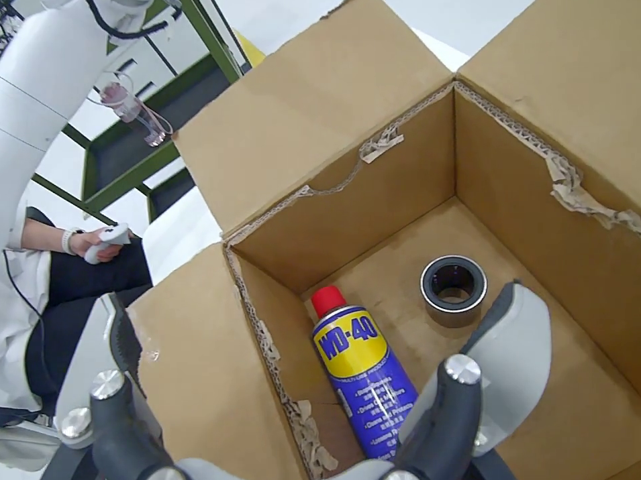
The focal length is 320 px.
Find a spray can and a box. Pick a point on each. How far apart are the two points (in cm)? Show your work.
Spray can: pixel (360, 368), depth ≈ 27.8 cm
Box: pixel (550, 133), depth ≈ 18.9 cm
Offset in the image plane ≈ 20.0 cm
Depth offset = 27.8 − 18.9 = 8.9 cm
Straight-line distance = √(offset in the image plane² + depth offset²) = √(20.0² + 8.9²) = 21.9 cm
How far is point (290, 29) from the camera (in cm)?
181.6
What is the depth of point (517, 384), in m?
0.076
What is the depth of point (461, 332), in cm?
31.4
